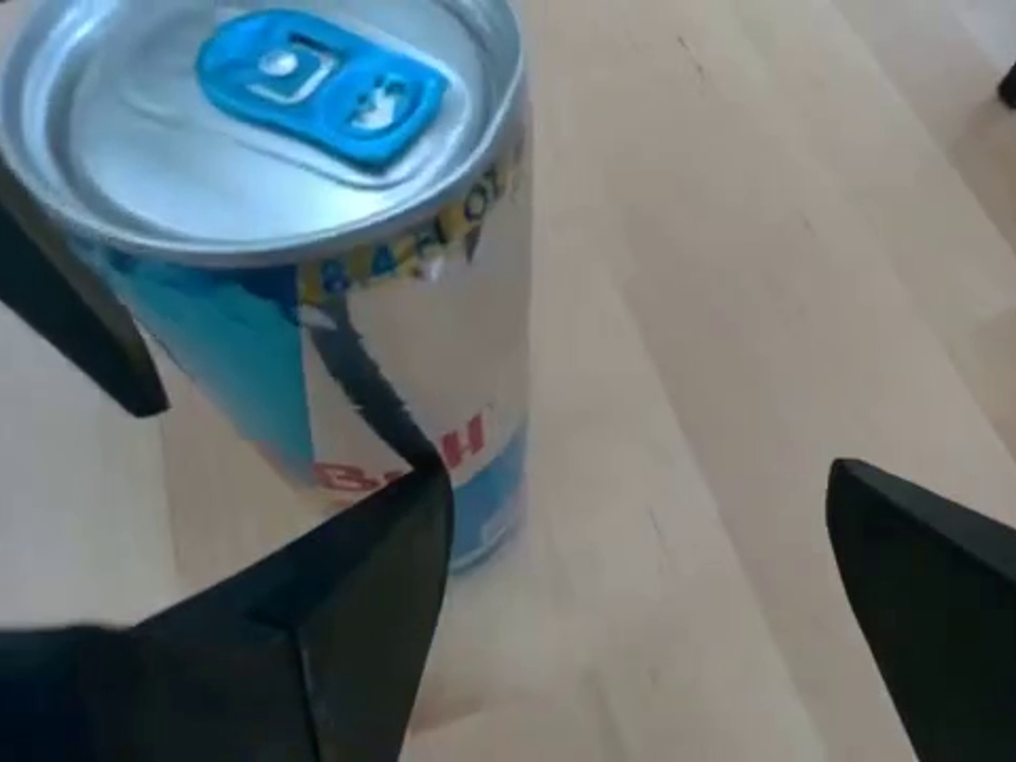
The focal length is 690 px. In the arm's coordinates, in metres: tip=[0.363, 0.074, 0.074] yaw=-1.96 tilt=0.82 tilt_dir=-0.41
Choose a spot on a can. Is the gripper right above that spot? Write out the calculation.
Can: at (265, 149)
Spot straight below the gripper: (603, 589)
Gap right in the image ≈ -0.045 m
Gap up in the image ≈ 0.024 m
Image right, in the arm's axes = (cos(yaw), sin(yaw)) = (cos(-1.96), sin(-1.96)) = (-0.379, -0.925)
Image up, in the arm's axes = (-sin(yaw), cos(yaw)) = (0.925, -0.379)
Move = gap right × image right + gap up × image up = -0.045 × (-0.379, -0.925) + 0.024 × (0.925, -0.379) = (0.039, 0.033) m
Target = tip + move = (0.363, 0.074) + (0.039, 0.033) = (0.402, 0.107) m
Distance to move = √(0.039² + 0.033²) = 0.051 m
Lined up (within 0.02 m)? 0.051 ≥ 0.02, so no
